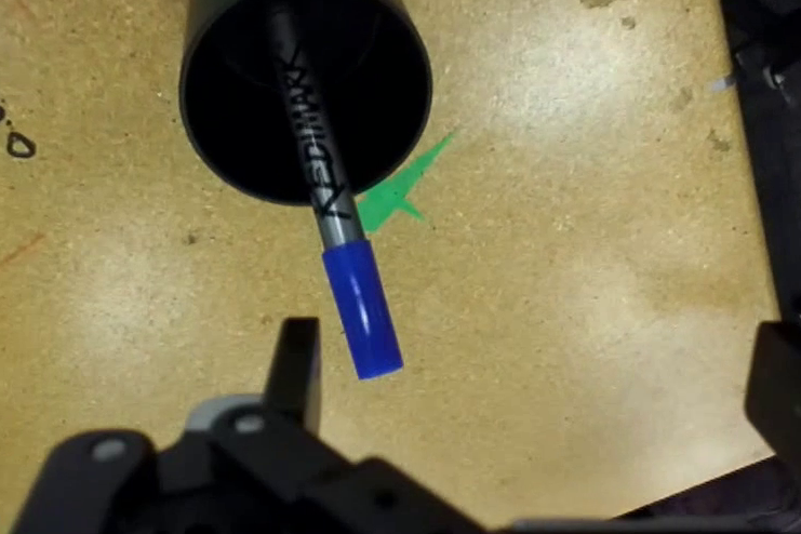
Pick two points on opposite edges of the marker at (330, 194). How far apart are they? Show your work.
True size ≈ 12.8 cm
Opposite edges: (277, 3), (381, 375)
Apparent size = sqrt((381 - 277)^2 + (375 - 3)^2) = 386 px
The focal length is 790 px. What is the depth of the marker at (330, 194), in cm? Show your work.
Distance from the camera = focal length * true size / apparent size = 790 * 12.8 / 386 = 26.2 cm
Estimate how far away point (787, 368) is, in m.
0.146
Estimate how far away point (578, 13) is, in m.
0.359
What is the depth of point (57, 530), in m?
0.092
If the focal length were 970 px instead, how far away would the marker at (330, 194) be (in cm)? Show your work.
Distance from the camera = focal length * true size / apparent size = 970 * 12.8 / 386 = 32.2 cm
